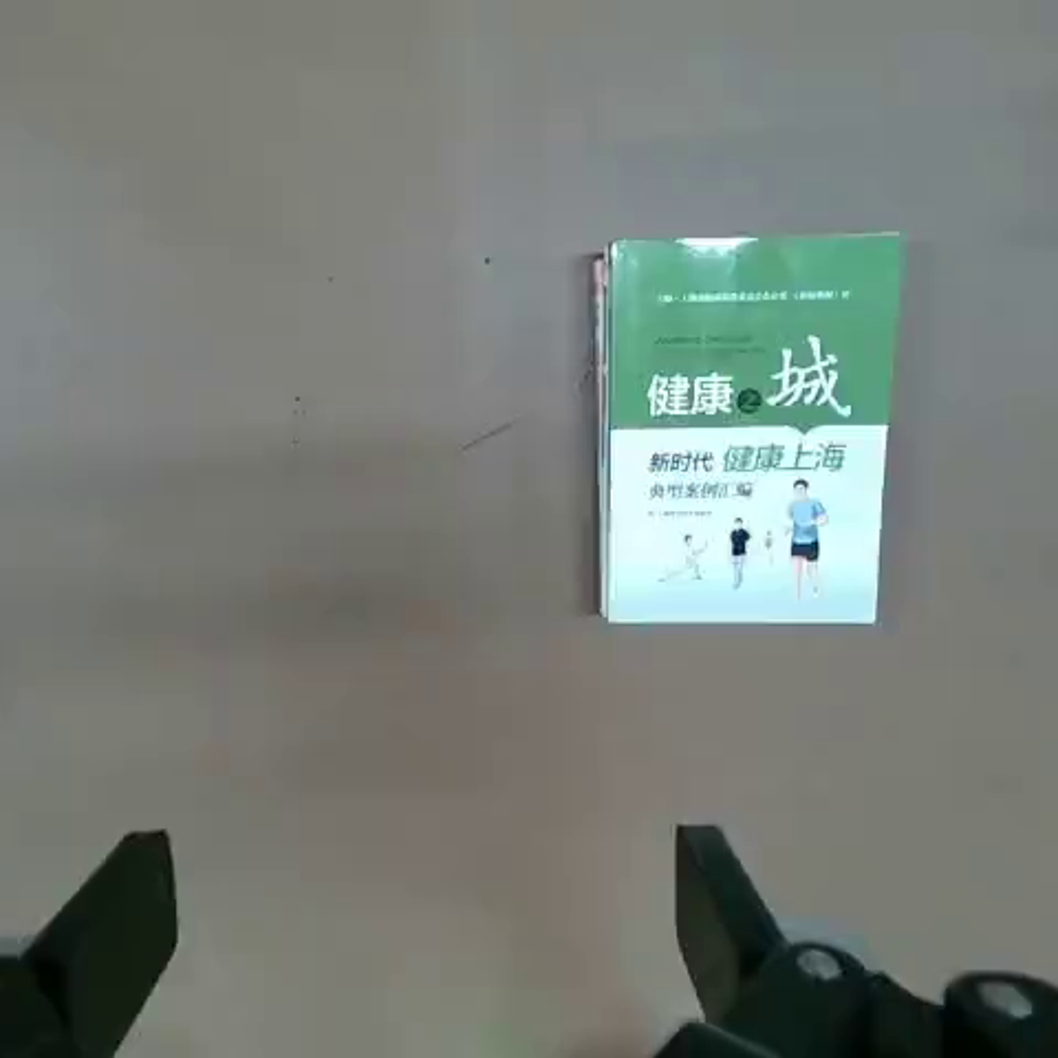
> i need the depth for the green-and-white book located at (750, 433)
528 millimetres from the camera.
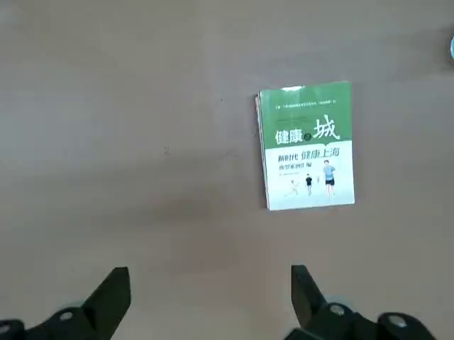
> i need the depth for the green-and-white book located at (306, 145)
537 millimetres from the camera.
